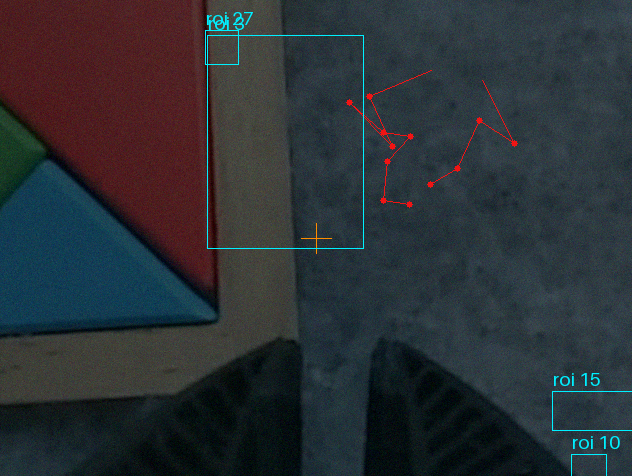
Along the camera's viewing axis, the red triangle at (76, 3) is 13.9cm out.
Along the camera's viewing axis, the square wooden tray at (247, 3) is 13.8cm out.
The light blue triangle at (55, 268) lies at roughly 13.8cm from the camera.
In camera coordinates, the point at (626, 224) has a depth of 13.6cm.
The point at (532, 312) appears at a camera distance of 13.8cm.
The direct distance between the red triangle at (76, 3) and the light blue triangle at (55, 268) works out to 3.9cm.
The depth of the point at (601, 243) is 13.7cm.
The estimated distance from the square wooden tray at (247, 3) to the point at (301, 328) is 4.9cm.
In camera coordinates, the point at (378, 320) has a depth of 14.1cm.
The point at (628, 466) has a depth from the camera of 13.4cm.
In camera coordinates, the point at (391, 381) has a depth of 11.9cm.
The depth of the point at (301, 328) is 14.2cm.
